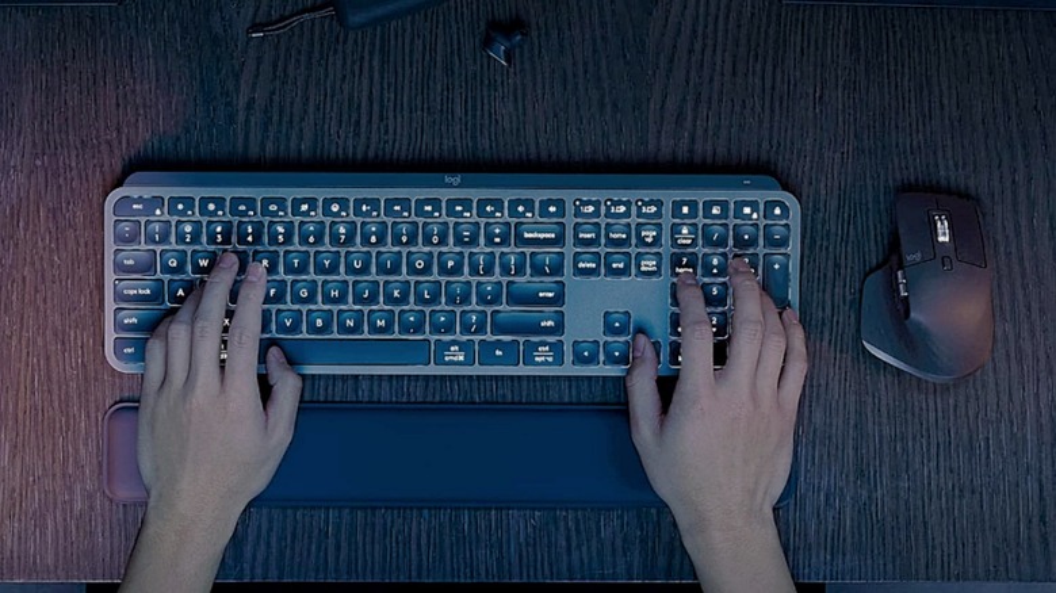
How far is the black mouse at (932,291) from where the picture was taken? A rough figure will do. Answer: 36 in
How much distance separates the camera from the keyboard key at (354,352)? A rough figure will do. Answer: 37 in
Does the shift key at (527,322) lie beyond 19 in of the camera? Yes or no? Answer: Yes
